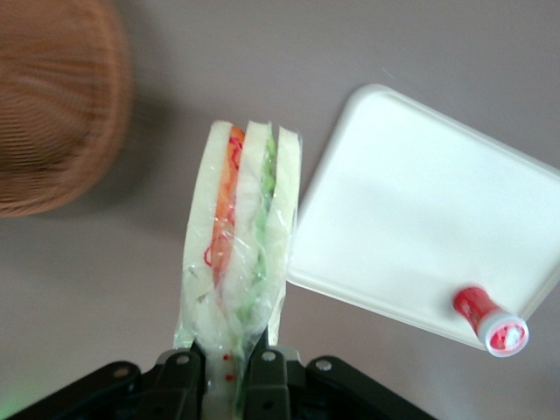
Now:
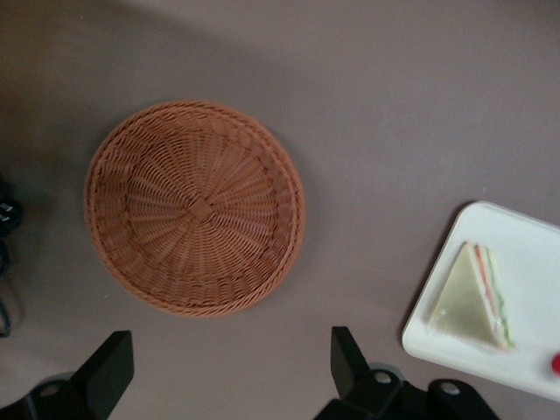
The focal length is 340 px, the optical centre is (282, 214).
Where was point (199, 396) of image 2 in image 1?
[30, 327]
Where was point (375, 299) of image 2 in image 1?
hidden
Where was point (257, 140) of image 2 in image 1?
out of view
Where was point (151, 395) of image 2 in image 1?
out of view
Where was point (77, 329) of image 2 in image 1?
out of view
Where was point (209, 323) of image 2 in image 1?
[30, 234]
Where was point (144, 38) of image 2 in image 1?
out of view
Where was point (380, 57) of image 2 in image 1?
out of view
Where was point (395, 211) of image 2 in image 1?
[270, 94]
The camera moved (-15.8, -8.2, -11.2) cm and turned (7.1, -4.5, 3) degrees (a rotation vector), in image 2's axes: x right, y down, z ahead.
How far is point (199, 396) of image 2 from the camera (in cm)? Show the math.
Match in image 1: (30, 327)
Lens distortion: small
Corrected for the turn = (30, 327) rotated by (-7.1, 4.5, -3) degrees = (65, 381)
Shift in x = 65 - 199 = -134 px
Pixels from centre = 65 - 282 = -217 px
Depth = (focal length · move right - pixels from centre · move ahead) / shift = (340 · (-15.8) - (-217) · (-11.2)) / (-134) = (-5372 - 2430.4) / (-134) = -7802.4 / (-134) = 58.2 cm
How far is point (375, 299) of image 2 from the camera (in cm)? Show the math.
Match in image 1: hidden, so can't triangulate
Estimated depth ≈ 53.6 cm
